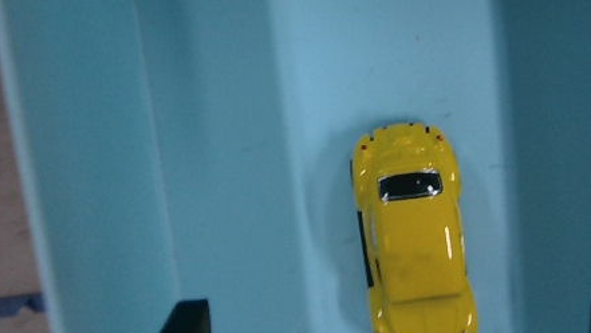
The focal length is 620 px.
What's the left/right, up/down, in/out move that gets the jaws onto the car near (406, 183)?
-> right 1.0 cm, up 1.0 cm and forward 9.6 cm
